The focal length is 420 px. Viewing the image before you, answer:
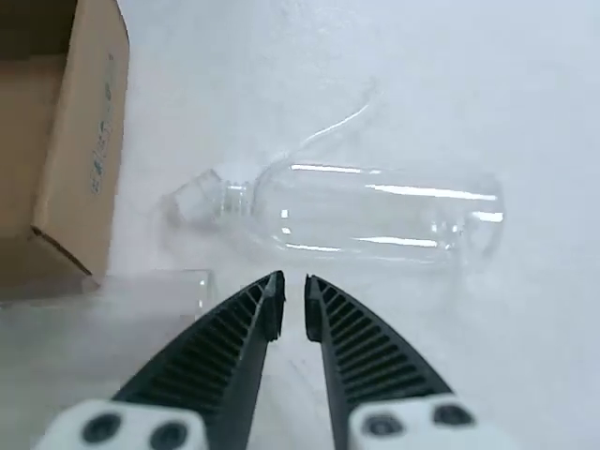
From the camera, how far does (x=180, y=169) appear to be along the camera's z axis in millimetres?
210

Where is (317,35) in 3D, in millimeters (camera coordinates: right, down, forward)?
(5, -115, 256)

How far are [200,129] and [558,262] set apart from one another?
18.7cm

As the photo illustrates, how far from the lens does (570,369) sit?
17.8 centimetres

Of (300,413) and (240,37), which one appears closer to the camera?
(300,413)

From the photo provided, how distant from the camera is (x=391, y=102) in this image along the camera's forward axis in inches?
9.22

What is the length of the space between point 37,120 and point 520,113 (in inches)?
10.17

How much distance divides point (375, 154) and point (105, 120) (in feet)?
0.42

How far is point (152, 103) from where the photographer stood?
22.8cm

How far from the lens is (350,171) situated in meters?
0.21

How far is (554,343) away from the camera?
182 millimetres

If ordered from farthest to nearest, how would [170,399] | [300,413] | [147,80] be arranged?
1. [147,80]
2. [300,413]
3. [170,399]

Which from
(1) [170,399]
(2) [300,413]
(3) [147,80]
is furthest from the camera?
(3) [147,80]

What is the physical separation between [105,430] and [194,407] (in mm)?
15

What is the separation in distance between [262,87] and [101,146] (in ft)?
0.31

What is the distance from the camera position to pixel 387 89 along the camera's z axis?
0.782 ft

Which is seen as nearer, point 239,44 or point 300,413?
point 300,413

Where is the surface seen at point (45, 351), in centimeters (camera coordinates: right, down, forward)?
(-10.7, 5.1, 17.1)

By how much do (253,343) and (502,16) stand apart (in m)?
0.27

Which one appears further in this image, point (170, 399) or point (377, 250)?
point (377, 250)

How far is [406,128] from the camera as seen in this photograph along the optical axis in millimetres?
227

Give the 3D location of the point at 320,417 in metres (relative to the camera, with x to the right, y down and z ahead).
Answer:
(0.004, 0.074, 0.163)

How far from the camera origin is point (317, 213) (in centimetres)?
20.2
